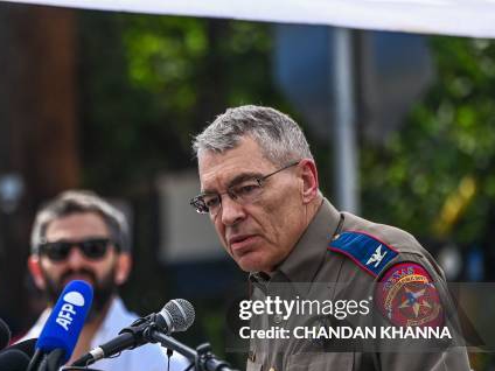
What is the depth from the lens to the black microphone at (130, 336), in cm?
677.0
